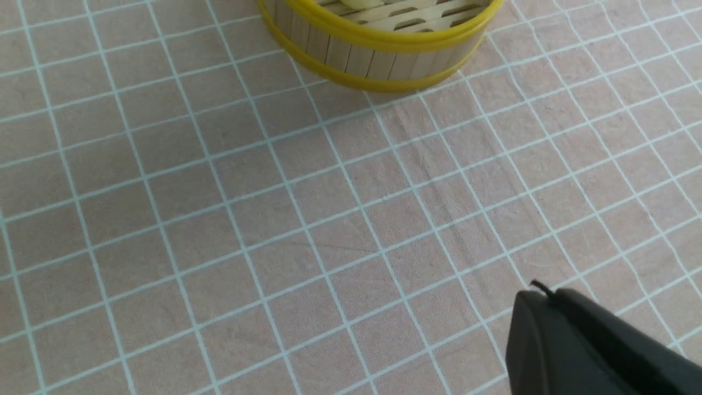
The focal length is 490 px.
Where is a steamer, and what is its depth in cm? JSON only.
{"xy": [395, 61], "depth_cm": 39.8}
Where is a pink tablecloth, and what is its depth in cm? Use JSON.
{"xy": [351, 231], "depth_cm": 39.4}
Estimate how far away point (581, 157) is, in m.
0.475
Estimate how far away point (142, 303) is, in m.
0.343
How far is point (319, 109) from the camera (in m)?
0.429
